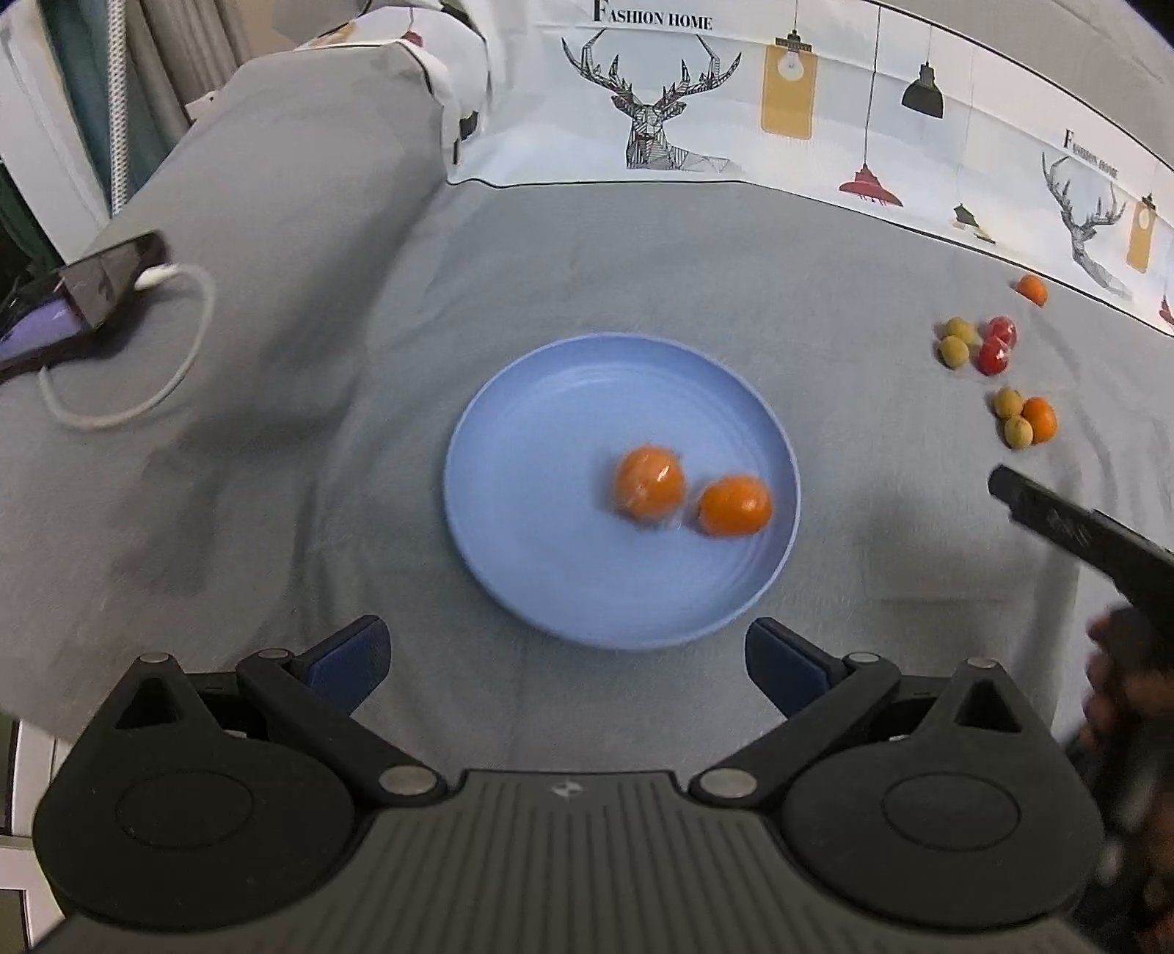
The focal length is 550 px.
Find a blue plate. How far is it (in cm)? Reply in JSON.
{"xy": [540, 442], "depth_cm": 32.5}
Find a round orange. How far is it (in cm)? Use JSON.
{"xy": [735, 505], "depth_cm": 28.2}
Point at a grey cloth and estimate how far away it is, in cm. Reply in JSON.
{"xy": [271, 508], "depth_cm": 25.4}
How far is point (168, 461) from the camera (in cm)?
18.2
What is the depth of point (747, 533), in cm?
28.7
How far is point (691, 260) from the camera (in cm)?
41.5
